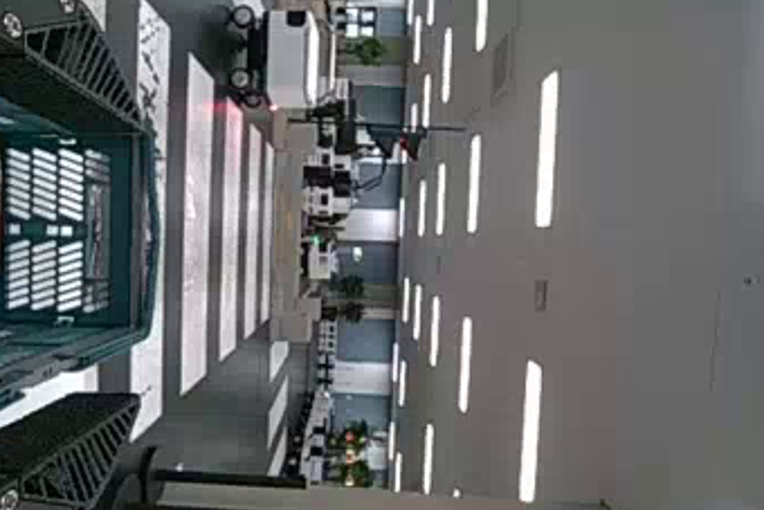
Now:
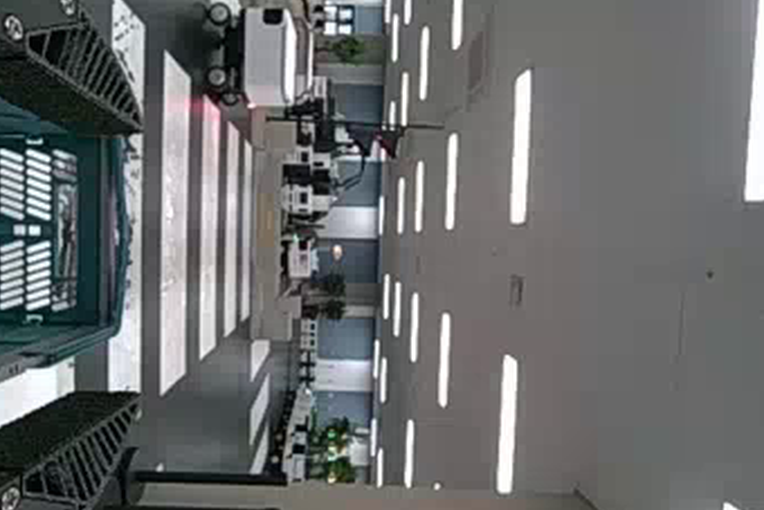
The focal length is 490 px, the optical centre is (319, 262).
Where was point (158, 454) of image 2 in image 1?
[177, 455]
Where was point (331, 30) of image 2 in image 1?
[353, 32]
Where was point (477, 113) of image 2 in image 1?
[501, 115]
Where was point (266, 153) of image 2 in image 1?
[287, 155]
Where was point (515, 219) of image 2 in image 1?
[540, 221]
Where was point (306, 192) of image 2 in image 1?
[327, 194]
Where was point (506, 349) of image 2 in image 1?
[531, 355]
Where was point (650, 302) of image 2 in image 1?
[682, 309]
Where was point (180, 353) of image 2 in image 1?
[201, 355]
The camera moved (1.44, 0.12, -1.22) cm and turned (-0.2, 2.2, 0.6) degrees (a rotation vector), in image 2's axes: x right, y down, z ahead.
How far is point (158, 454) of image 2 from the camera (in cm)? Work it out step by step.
Match in image 1: (177, 455)
Lens distortion: small
Without the rotation = (177, 455) rotated by (0.2, -2.2, -0.6) degrees = (159, 457)
Shift in y = 457 - 454 = 3 px, too small to triangulate
Depth by eye ≈ 320.2 cm
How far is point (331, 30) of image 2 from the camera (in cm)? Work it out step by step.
Match in image 1: (353, 32)
Lens distortion: small
Without the rotation = (353, 32) rotated by (0.2, -2.2, -0.6) degrees = (332, 30)
Shift in x = 332 - 331 = 1 px, too small to triangulate
Depth by eye ≈ 1385.7 cm
